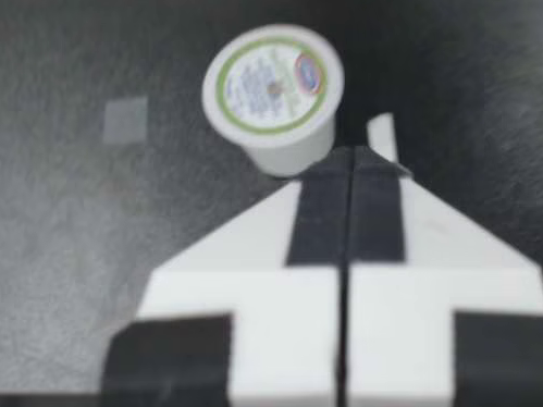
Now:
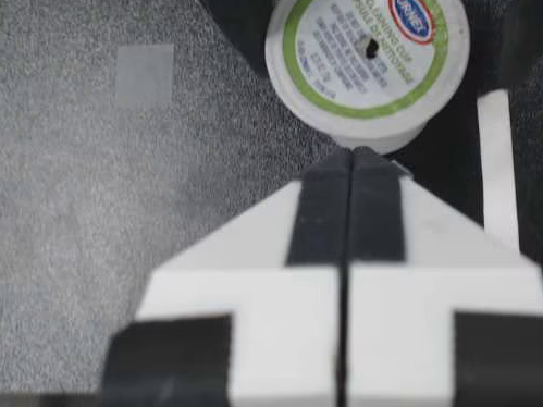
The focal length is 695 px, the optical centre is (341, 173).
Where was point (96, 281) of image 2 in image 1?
[86, 269]
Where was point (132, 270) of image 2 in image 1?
[114, 260]
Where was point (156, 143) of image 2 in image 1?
[133, 167]
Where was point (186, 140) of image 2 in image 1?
[156, 164]
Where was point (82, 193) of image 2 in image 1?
[77, 206]
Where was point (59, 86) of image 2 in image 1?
[61, 132]
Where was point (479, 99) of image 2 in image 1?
[368, 123]
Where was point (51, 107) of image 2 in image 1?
[55, 146]
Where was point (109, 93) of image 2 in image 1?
[99, 134]
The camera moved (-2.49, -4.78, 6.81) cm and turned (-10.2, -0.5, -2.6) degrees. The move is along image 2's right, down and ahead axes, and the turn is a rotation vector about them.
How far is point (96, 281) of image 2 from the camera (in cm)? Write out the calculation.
Same point in image 1: (86, 269)
Lens distortion: small
Corrected for the turn = (86, 269) rotated by (10.2, 0.5, 2.6) degrees = (93, 133)
Parallax in y = 133 - 281 = -148 px
Pixels from centre = 133 - 173 = -40 px
Depth = (focal length * move down - pixels from centre * move ahead) / parallax = (695 * (-4.78) - (-40) * 6.81) / (-148) = (-3322.1 - (-272.4)) / (-148) = -3049.7 / (-148) = 20.6 cm
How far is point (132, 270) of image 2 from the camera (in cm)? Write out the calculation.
Same point in image 1: (114, 260)
Lens distortion: small
Corrected for the turn = (114, 260) rotated by (10.2, 0.5, 2.6) degrees = (121, 126)
Parallax in y = 126 - 270 = -144 px
Pixels from centre = 126 - 173 = -47 px
Depth = (focal length * move down - pixels from centre * move ahead) / parallax = (695 * (-4.78) - (-47) * 6.81) / (-144) = (-3322.1 - (-320.07)) / (-144) = -3002.03 / (-144) = 20.8 cm
